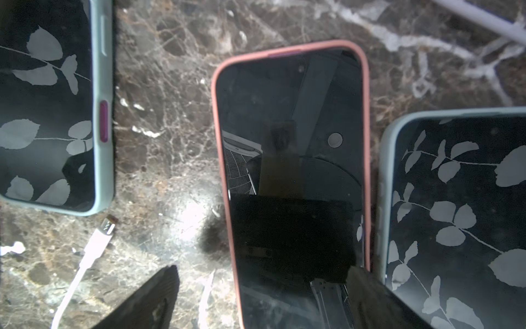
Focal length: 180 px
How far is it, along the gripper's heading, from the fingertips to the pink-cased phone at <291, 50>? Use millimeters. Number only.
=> 38
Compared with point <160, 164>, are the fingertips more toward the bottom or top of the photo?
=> bottom
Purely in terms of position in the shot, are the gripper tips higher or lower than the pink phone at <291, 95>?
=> lower
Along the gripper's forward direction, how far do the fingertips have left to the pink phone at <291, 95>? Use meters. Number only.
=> 0.03
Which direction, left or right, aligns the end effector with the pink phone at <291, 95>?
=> right
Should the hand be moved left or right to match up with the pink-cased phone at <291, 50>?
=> right
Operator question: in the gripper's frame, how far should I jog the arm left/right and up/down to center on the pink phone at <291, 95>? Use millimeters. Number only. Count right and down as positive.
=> [14, -77]
